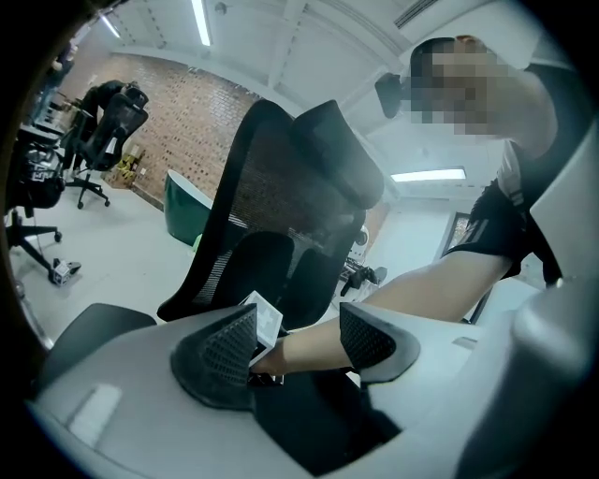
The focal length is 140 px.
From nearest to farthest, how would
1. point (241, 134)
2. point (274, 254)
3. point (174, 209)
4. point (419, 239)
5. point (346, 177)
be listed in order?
point (241, 134), point (274, 254), point (346, 177), point (174, 209), point (419, 239)

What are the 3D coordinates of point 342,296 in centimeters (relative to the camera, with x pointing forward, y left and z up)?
(235.1, -74.3, -104.7)

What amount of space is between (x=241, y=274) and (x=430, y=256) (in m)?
2.758

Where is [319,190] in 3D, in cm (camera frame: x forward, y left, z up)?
(36.8, -5.2, 12.7)

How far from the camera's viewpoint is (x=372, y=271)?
2159mm

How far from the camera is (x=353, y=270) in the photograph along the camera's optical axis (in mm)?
2473

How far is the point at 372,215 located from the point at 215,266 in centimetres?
320.3

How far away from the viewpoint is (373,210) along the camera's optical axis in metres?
2.877

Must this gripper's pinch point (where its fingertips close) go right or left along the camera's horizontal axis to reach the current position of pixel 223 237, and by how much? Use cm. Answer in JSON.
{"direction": "left", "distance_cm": 14.8}

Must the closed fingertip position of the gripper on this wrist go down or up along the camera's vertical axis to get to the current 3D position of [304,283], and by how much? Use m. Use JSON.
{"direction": "down", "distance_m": 0.080}

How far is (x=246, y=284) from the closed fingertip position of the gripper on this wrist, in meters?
0.225

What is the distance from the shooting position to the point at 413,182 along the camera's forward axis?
224.1 cm

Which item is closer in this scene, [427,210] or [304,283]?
[304,283]

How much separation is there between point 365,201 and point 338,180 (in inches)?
4.82

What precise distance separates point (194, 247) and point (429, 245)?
3.494 metres

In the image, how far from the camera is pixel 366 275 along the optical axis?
2.154 meters

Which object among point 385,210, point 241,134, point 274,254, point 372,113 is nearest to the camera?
point 241,134

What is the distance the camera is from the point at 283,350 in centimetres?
18.1

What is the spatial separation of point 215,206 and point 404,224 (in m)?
3.237

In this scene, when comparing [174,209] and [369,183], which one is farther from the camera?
[174,209]

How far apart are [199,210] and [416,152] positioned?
3197 mm

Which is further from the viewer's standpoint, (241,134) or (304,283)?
(304,283)

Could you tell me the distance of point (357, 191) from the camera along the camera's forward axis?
415 mm

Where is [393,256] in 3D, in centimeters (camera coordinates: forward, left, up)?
(244.7, -181.2, -38.0)

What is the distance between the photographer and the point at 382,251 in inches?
107.14

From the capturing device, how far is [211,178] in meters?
1.858

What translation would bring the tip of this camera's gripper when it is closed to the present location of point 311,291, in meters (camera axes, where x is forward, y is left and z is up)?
(0.311, -0.026, -0.115)
